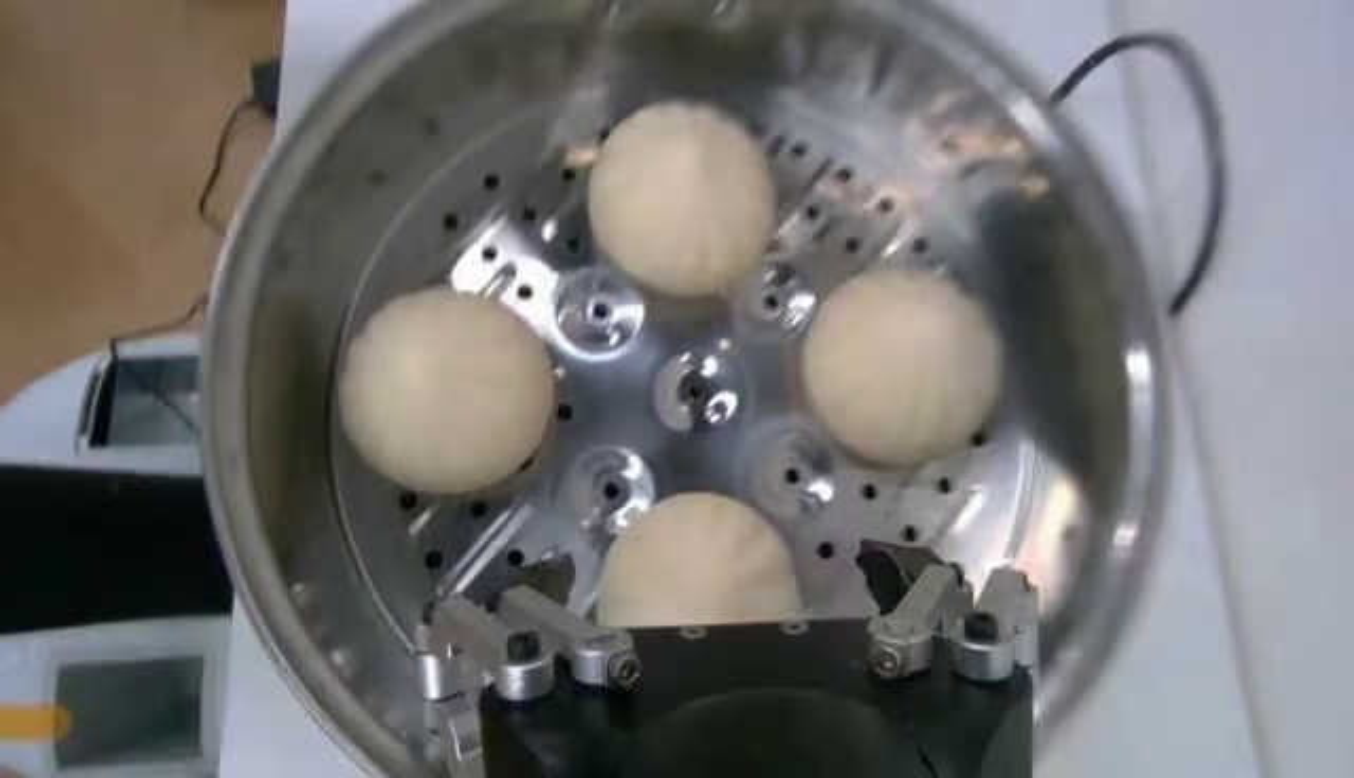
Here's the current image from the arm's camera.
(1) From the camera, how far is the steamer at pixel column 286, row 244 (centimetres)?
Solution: Approximately 22.9 centimetres.
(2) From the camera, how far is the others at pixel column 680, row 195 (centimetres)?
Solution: Approximately 25.5 centimetres.
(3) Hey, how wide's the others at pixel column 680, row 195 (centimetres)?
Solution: Approximately 7.2 centimetres.
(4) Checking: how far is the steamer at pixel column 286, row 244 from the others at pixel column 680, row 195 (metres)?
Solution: Approximately 0.135 metres.
